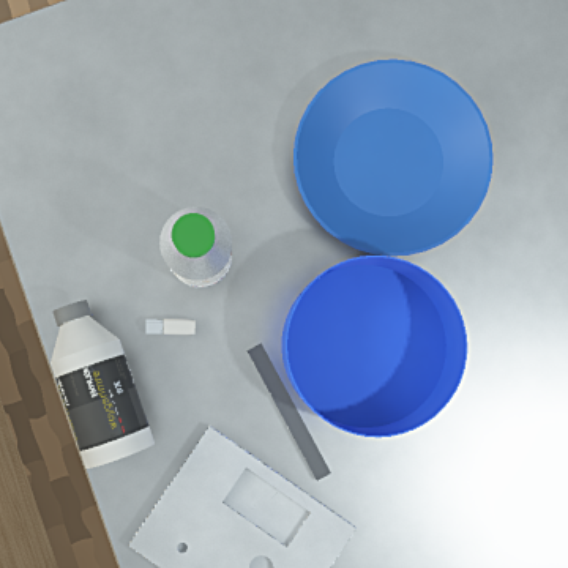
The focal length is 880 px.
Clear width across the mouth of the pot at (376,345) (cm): 14.0
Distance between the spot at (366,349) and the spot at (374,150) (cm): 17.2
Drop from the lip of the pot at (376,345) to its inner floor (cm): 6.1
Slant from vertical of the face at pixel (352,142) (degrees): 90
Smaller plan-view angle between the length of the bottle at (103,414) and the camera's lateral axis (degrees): 70
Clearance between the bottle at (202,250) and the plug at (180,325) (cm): 2.8
